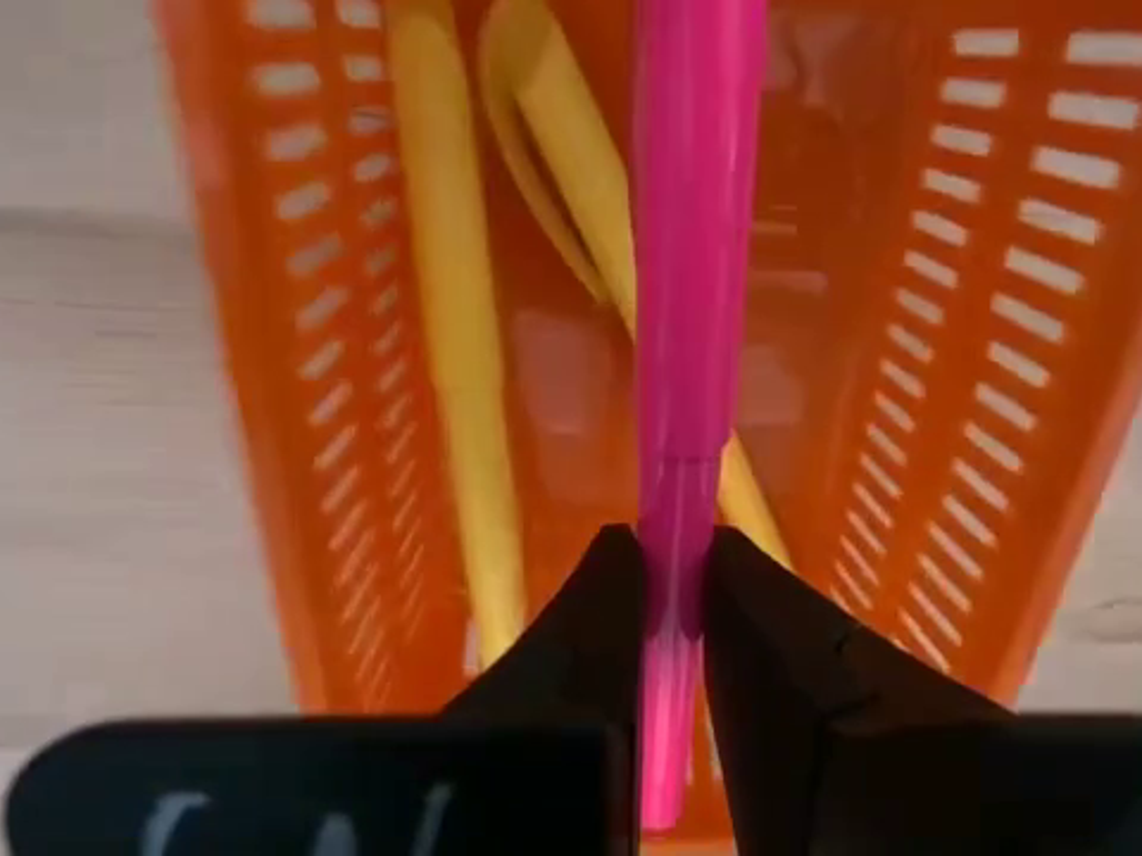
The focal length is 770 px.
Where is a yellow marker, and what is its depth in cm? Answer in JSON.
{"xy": [448, 224], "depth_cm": 11.9}
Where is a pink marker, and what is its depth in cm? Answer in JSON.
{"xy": [676, 191], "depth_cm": 7.4}
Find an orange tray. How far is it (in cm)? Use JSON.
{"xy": [1005, 139], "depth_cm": 11.6}
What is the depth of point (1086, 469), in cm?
10.9
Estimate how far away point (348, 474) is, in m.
0.12
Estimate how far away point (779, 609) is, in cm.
7.8
